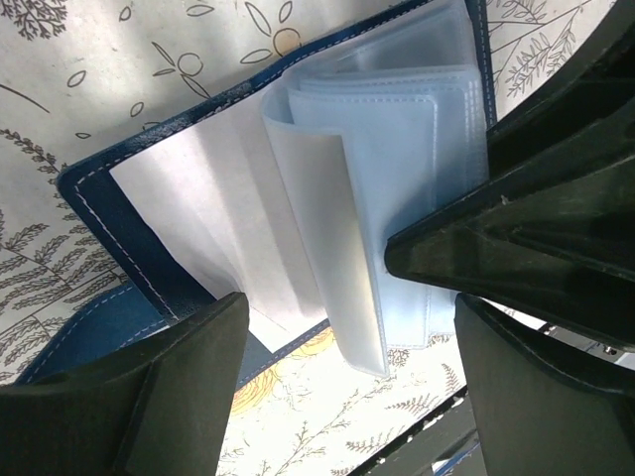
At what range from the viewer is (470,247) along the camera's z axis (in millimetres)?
118

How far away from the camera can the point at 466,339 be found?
129mm

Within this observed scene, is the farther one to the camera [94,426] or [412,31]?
[412,31]

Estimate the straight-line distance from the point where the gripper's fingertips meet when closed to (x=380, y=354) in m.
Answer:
0.028

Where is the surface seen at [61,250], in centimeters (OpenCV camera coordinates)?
(-7.6, 0.4, 13.4)

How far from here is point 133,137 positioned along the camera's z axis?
13.0cm

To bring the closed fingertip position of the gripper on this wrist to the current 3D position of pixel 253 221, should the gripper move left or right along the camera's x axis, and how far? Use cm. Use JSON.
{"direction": "left", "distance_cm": 3.5}

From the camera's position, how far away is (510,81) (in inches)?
7.41

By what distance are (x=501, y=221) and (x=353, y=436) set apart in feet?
0.579

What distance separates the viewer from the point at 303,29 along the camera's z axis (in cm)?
13.9

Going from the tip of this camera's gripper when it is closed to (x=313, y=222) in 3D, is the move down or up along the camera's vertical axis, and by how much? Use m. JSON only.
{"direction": "up", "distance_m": 0.025}

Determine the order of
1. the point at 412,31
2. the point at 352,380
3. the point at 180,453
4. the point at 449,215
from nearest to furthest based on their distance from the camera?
the point at 180,453 → the point at 449,215 → the point at 412,31 → the point at 352,380

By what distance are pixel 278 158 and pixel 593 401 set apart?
10.2 centimetres

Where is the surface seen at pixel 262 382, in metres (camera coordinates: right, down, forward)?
(-0.024, 0.064, 0.192)

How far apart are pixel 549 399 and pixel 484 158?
0.068m

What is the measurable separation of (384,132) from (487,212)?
3.5cm

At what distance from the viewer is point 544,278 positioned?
119mm

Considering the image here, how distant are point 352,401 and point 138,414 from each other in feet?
0.550

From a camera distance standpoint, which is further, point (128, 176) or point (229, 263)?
point (229, 263)

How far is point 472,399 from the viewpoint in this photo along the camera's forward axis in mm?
123

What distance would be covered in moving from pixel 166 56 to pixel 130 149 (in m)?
0.029

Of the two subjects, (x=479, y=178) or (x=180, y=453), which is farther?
(x=479, y=178)

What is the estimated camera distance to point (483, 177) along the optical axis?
11.9cm

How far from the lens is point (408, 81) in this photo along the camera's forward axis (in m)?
0.104

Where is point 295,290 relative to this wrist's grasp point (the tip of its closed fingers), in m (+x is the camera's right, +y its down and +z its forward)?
(-0.021, 0.001, 0.027)

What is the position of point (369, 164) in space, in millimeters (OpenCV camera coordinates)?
(15, -21, 118)

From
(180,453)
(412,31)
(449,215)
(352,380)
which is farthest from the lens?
(352,380)
